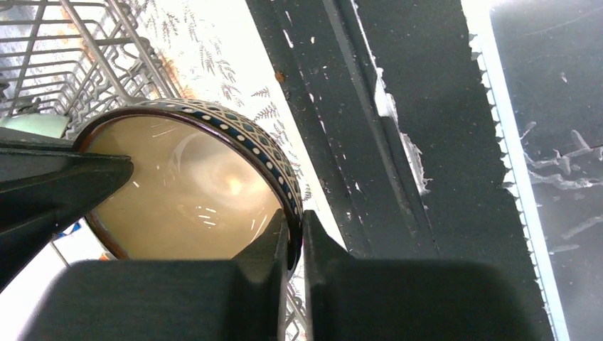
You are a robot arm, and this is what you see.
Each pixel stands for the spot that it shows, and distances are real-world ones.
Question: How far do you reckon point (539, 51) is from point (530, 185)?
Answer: Roughly 0.081 m in a straight line.

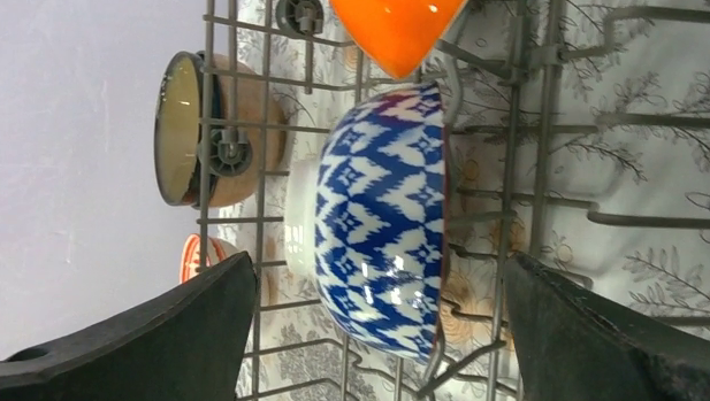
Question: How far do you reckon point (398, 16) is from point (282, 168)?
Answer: Roughly 0.266 m in a straight line.

